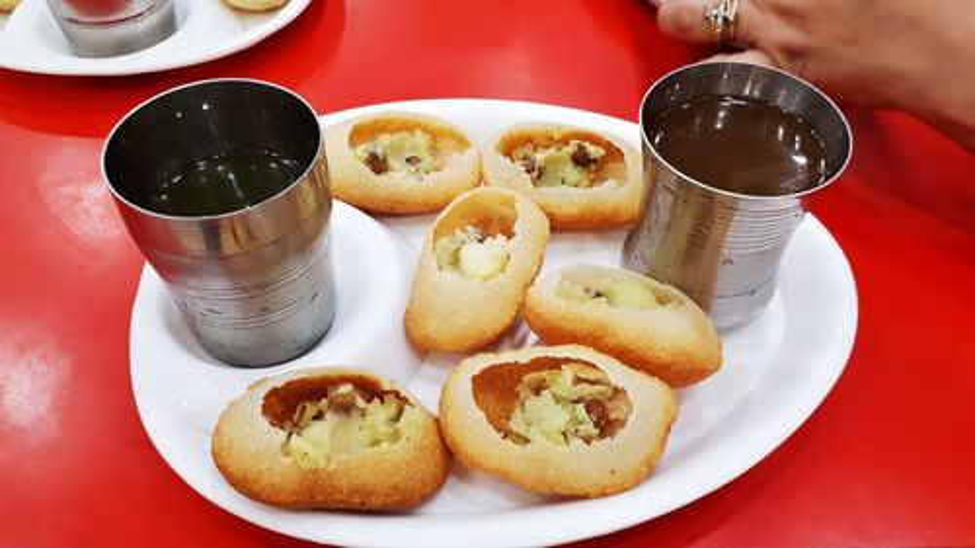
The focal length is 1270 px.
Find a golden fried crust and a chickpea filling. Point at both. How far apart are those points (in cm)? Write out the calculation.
Golden fried crust: pixel (344, 474), depth ≈ 36.9 cm
Chickpea filling: pixel (552, 402), depth ≈ 39.5 cm
Offset in the image plane ≈ 6.5 cm
Depth offset = 39.5 − 36.9 = 2.6 cm
Total distance = √(offset in the image plane² + depth offset²) = √(6.5² + 2.6²) = 7.0 cm
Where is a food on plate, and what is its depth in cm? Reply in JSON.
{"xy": [556, 420], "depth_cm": 38.9}
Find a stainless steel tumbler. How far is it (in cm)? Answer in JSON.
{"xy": [240, 246], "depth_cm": 38.0}
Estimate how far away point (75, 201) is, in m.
0.496
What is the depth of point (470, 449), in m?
0.381
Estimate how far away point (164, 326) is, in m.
0.422
